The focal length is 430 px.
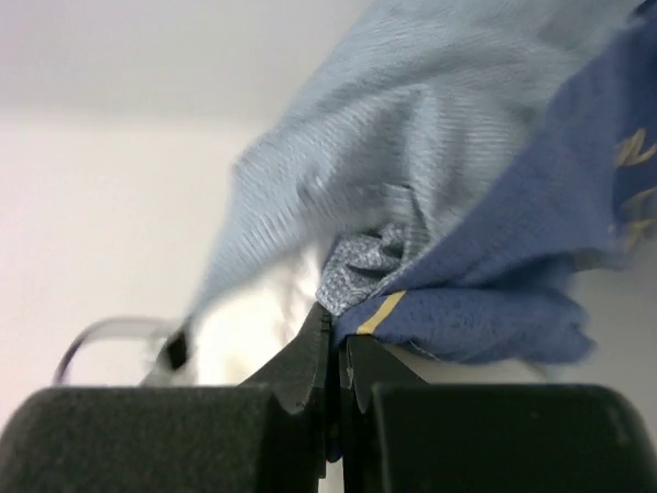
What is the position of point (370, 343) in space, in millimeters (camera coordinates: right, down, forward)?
(10, 23, 102)

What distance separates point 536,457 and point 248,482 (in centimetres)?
2.1

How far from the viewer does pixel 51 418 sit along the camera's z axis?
3.3 cm

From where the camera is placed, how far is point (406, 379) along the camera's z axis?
0.080 metres

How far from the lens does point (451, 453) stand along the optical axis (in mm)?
30

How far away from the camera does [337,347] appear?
10.4 cm

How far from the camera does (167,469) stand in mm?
30

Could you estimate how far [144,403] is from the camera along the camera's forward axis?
34 mm

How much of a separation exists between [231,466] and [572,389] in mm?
26

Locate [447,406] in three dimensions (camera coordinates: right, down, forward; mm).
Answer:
(9, 12, 33)

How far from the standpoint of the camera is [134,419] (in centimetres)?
3.3

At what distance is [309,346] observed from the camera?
101 millimetres

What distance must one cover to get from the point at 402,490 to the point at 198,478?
1.4 cm

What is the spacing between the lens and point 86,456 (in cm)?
3.1

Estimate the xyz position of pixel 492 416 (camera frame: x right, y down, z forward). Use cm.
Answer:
(1.2, 1.3, 3.2)
